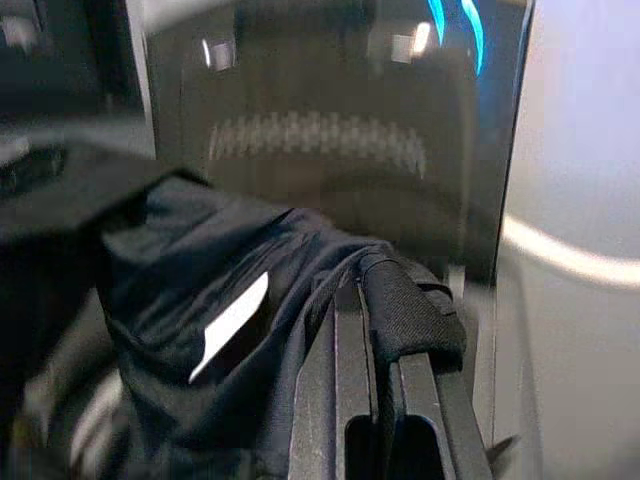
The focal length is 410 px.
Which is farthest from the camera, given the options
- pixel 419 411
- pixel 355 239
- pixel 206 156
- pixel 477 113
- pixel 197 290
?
pixel 206 156

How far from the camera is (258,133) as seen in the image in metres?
0.477

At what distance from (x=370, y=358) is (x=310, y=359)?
0.012 metres

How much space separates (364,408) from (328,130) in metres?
0.402

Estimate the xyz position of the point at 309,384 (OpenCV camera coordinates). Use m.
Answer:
(-0.002, 0.027, 0.073)

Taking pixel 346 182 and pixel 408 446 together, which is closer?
pixel 408 446

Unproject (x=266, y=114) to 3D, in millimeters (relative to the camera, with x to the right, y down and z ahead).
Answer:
(-62, -139, 465)

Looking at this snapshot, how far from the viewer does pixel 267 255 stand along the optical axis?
0.148 meters

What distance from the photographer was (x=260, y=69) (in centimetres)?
44.7

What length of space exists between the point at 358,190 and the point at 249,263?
1.008 feet

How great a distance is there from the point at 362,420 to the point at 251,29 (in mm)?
450

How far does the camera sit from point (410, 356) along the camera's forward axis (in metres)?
0.074

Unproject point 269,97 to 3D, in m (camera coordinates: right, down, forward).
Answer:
(-0.057, -0.155, 0.456)

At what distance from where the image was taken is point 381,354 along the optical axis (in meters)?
0.075

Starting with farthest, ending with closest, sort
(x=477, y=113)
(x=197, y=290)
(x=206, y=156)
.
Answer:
(x=206, y=156), (x=477, y=113), (x=197, y=290)

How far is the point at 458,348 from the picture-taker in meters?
0.075

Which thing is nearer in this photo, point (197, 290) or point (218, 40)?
point (197, 290)

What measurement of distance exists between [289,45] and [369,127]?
0.120m

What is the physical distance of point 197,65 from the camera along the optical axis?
478 mm

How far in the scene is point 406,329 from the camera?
0.251 feet

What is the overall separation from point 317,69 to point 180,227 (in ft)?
1.006

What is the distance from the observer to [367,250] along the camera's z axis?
110mm

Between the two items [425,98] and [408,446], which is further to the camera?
[425,98]
